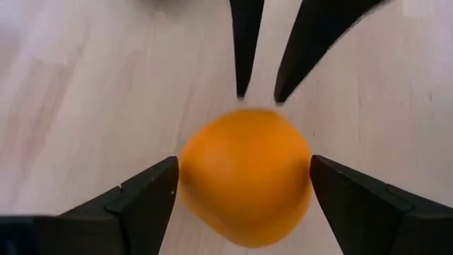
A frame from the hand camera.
What's the minimum gripper opening that fits around the orange? Give it in millimetres. No need to be exact. Tell me briefly.
64 millimetres or so.

please estimate depth for the orange
Give it in millimetres. No need to be exact. Answer in a sentence.
It's about 97 millimetres away.

